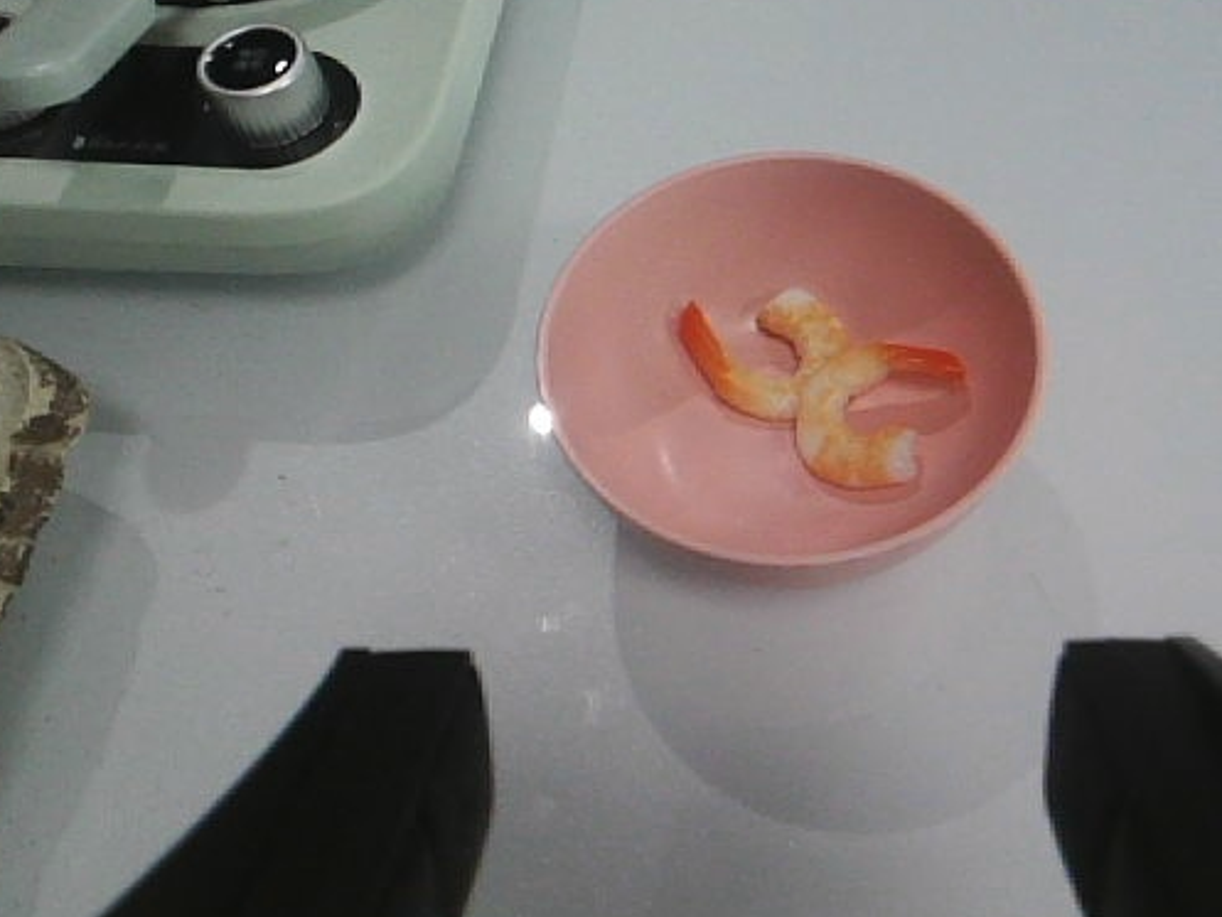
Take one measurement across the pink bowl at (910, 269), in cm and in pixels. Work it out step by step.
Physical span ≈ 13.1 cm
Edge pixels: (539, 360), (1041, 360)
Apparent span = 1041 - 539 = 502 px
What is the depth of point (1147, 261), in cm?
40.6
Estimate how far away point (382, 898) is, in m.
0.079
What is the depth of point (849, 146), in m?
0.441
